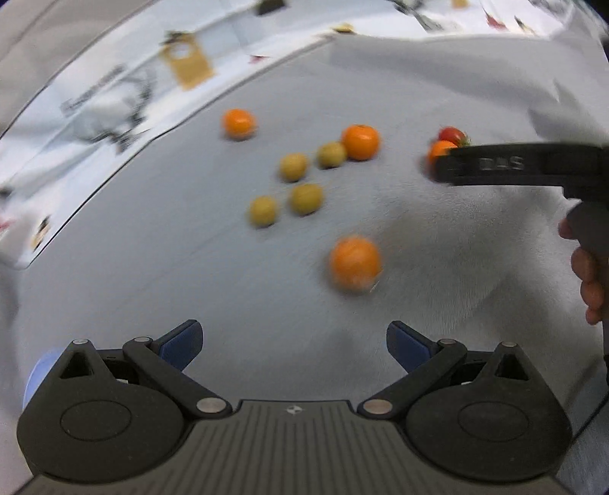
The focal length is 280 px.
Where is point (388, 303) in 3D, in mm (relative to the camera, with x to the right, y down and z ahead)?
(68, 36, 201)

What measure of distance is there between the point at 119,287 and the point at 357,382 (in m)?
0.25

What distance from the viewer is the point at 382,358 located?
18.3 centimetres

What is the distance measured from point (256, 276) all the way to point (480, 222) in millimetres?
202

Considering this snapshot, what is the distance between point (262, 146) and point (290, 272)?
6.28 inches

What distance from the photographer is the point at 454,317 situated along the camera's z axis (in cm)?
18.4

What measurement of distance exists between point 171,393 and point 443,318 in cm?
18.7

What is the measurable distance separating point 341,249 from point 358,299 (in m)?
0.04

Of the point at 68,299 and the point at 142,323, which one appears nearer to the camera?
the point at 142,323

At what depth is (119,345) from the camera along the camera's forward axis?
23.0 cm

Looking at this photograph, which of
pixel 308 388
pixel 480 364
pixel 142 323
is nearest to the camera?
pixel 480 364

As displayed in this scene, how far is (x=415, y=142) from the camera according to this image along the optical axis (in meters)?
0.27

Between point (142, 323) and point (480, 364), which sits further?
point (142, 323)

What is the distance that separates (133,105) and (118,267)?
29.7 cm

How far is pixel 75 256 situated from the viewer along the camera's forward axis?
0.30m

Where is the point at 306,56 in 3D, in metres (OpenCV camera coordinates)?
(0.014, -0.288, 0.340)

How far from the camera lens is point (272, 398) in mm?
185

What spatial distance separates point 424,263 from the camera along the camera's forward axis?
208 millimetres

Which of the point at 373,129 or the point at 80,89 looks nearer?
the point at 373,129

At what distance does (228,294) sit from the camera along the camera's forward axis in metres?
0.23

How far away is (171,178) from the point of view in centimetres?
31.3

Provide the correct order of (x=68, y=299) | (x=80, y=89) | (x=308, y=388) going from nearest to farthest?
1. (x=308, y=388)
2. (x=68, y=299)
3. (x=80, y=89)

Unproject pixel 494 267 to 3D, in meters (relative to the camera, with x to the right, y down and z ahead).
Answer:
(0.161, 0.011, 0.192)
